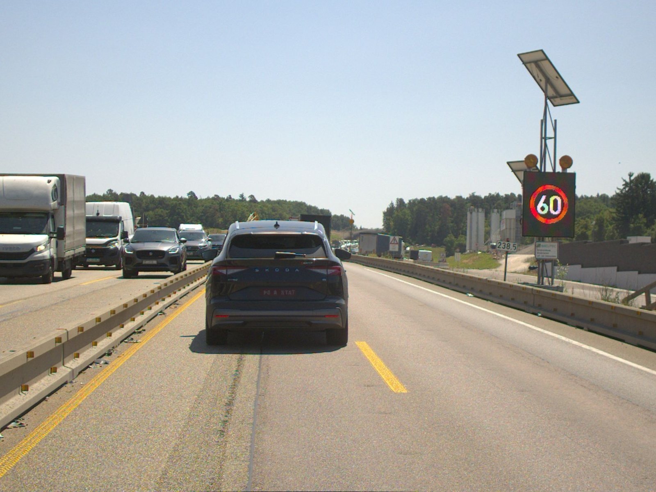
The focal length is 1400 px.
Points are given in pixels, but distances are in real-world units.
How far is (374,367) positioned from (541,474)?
21.4 ft

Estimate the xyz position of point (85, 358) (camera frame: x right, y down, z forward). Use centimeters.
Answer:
(-251, 116, 1450)

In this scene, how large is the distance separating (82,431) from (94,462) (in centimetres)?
131

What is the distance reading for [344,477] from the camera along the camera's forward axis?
28.1 ft

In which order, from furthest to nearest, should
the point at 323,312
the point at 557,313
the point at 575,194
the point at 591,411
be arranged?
the point at 575,194 > the point at 557,313 > the point at 323,312 > the point at 591,411

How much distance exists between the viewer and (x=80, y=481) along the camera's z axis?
27.3 feet

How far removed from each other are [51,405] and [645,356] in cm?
870

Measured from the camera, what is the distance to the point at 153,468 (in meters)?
8.71

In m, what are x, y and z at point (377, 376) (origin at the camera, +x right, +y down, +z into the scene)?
(0.50, 1.31, 14.20)

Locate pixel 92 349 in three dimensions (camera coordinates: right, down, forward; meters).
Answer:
(-2.50, 1.10, 14.89)

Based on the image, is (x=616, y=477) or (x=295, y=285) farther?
(x=295, y=285)

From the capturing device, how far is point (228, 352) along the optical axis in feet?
54.9

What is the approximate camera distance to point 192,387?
13.1 meters

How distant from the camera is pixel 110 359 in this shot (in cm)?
1568

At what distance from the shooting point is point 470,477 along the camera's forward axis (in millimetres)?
8556

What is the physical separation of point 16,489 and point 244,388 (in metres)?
5.27

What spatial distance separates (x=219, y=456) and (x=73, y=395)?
365 cm

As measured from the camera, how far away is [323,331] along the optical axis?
16.7 m

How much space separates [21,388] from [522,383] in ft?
16.8

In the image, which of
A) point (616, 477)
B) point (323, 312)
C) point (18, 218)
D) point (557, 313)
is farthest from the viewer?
point (18, 218)

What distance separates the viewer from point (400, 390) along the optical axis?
42.8ft

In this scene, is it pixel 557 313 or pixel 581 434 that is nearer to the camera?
pixel 581 434

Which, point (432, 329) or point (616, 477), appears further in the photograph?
point (432, 329)
